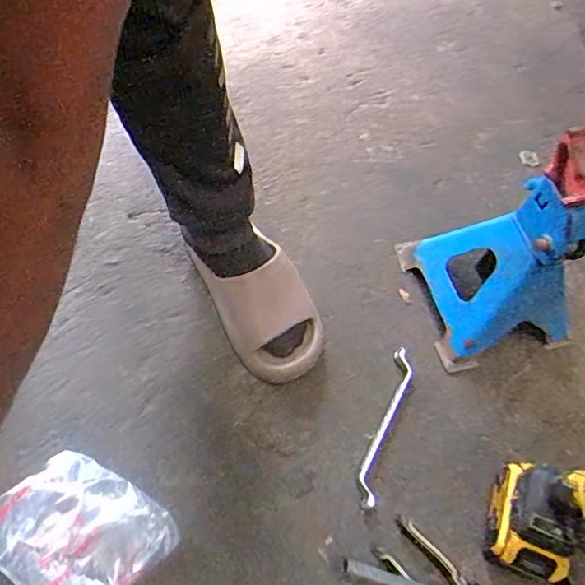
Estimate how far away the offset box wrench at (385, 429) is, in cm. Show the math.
Opposite edges: (407, 351), (362, 508)
Real size across the line of sight ≈ 20.6 cm
Apparent size = sqrt((407 - 362)^2 + (508 - 351)^2) = 163 px
Focal length ≈ 540 px
Depth = focal length * real size / apparent size = 540 * 20.6 / 163 = 68.2 cm
